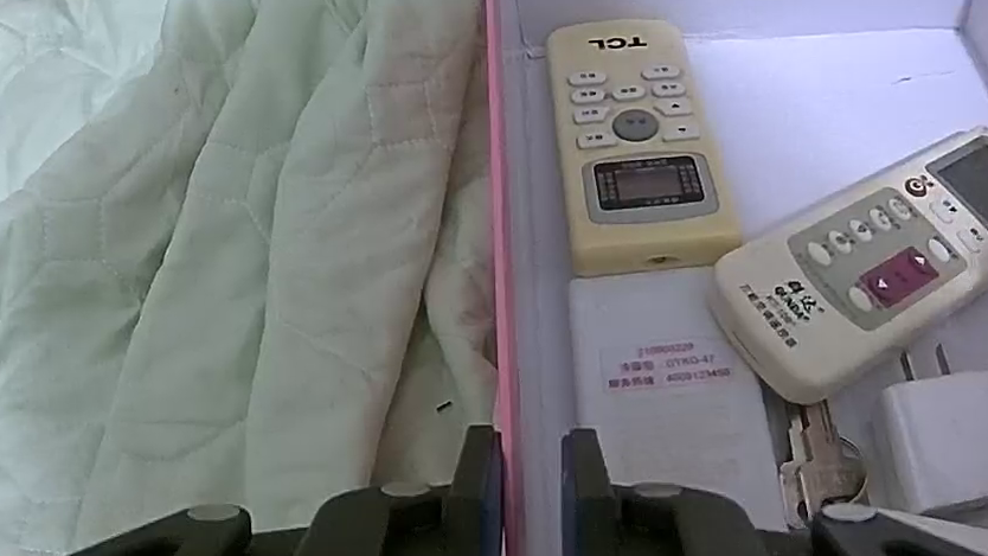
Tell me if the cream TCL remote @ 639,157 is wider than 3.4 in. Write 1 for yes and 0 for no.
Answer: 0
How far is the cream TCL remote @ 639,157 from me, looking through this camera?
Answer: I'd estimate 11.6 in.
